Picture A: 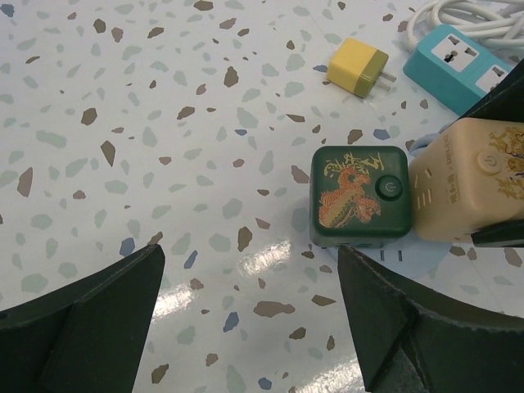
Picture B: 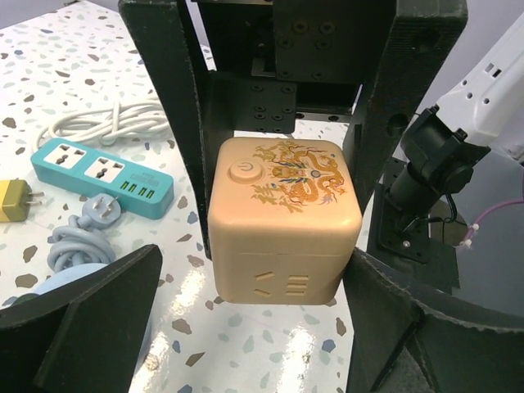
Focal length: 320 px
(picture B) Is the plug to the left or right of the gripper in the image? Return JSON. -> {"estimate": "left"}
